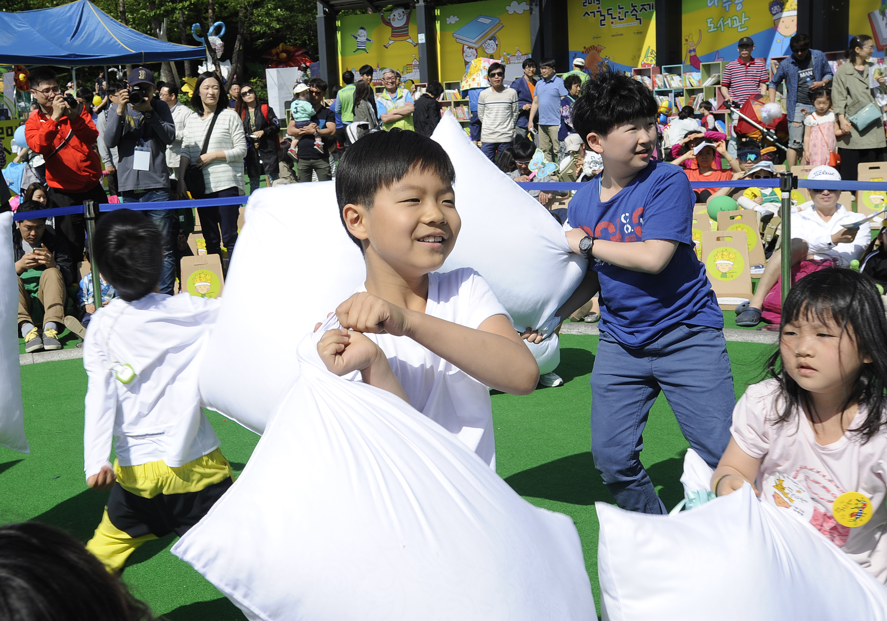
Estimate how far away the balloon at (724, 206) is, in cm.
678.5
